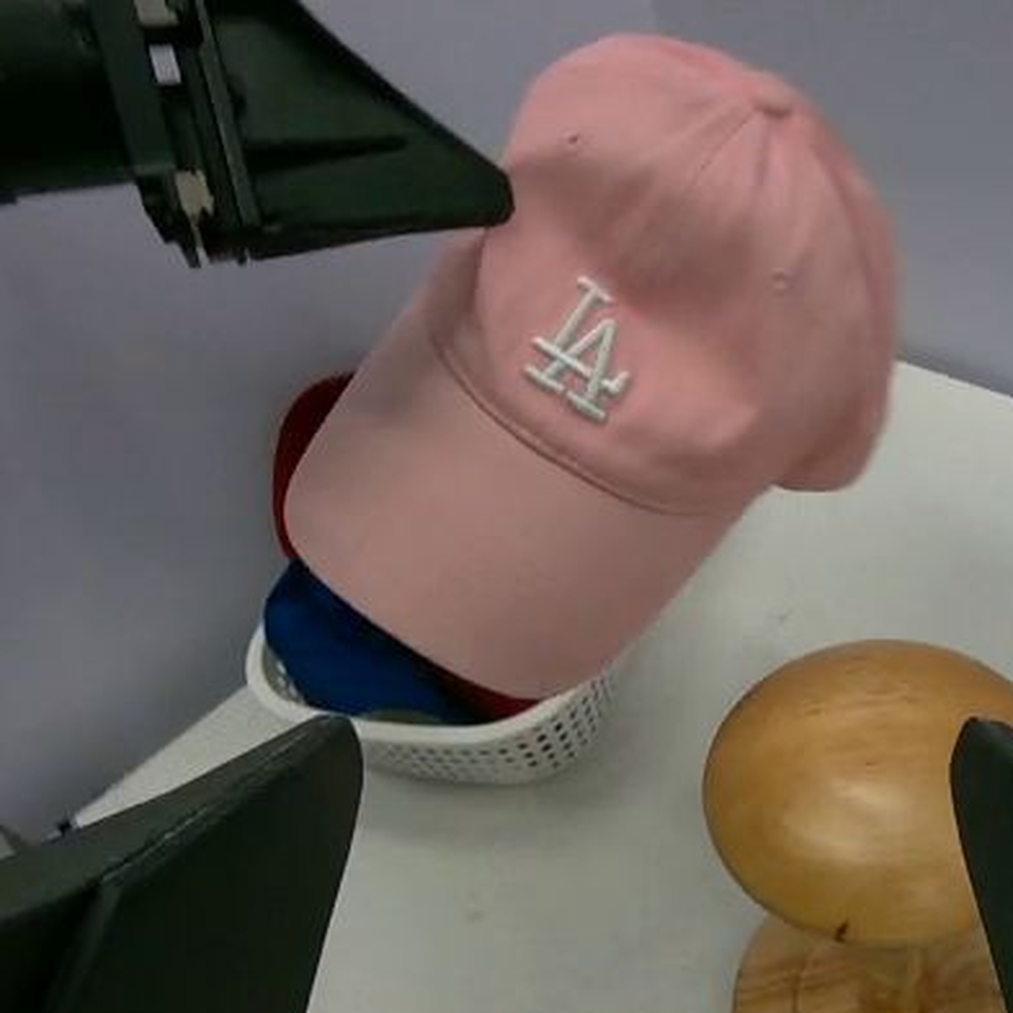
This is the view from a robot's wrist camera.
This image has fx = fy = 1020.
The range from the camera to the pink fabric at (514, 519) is 31.3 centimeters.
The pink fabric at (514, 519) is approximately 14.3 centimeters in width.
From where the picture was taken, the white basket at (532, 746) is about 58.4 centimeters away.
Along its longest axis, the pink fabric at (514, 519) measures 21.2 centimeters.
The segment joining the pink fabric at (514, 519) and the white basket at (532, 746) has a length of 29.3 centimeters.
